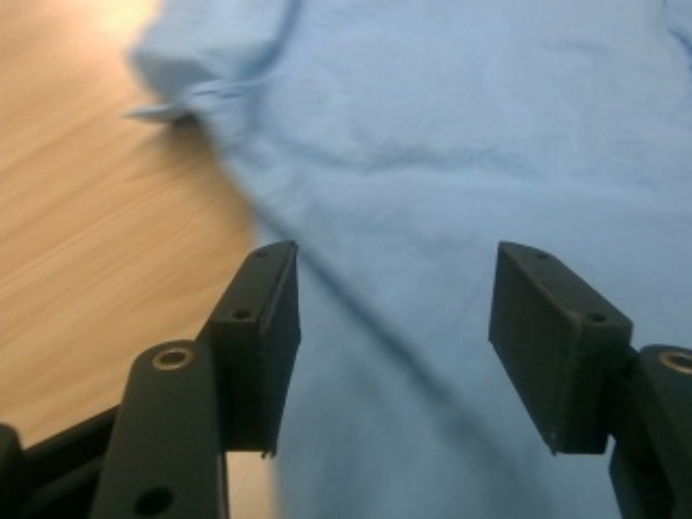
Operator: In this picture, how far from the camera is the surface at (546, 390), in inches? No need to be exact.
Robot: It's roughly 3 in from the lens.
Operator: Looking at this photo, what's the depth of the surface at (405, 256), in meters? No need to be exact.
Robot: About 0.17 m.
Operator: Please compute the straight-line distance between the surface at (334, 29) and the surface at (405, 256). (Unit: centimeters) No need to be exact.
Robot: It comes to 13 cm.
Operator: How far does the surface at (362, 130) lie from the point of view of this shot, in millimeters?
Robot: 196 mm.
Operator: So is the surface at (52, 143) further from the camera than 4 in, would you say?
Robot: Yes.
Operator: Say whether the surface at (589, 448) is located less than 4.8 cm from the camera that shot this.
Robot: No.
